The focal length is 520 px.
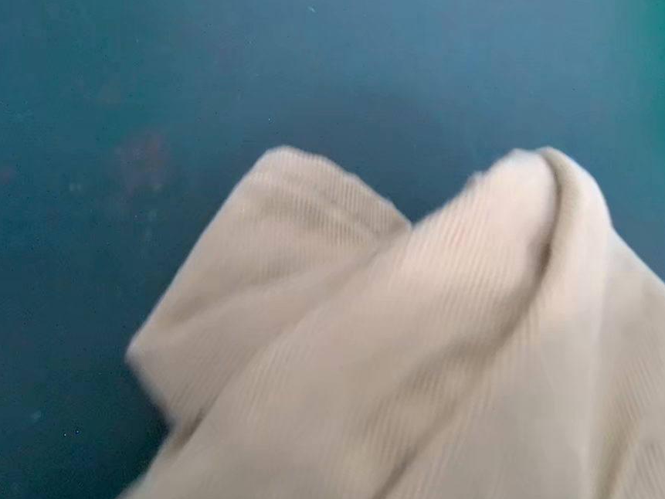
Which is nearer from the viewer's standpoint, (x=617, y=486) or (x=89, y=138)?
(x=617, y=486)

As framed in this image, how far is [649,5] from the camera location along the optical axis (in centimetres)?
25.9

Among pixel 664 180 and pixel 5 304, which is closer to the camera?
pixel 5 304

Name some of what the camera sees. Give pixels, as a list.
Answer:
- pants (405, 404)

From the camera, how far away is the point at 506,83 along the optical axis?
0.680 ft

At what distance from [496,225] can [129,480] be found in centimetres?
10.4

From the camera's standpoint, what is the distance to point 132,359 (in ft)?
0.414

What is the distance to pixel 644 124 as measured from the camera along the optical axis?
237mm

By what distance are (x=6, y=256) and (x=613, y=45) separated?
0.255 m

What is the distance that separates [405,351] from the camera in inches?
4.08

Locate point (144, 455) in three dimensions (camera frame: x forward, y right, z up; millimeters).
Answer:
(129, -47, -48)

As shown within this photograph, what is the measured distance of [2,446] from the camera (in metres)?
0.118

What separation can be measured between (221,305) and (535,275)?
7.3 centimetres

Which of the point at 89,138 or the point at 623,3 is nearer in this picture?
the point at 89,138

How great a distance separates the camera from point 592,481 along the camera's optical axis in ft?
0.355

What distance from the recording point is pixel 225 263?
132mm

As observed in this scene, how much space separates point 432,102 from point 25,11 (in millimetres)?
130

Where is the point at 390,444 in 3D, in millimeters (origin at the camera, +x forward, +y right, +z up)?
(97, 11, -34)
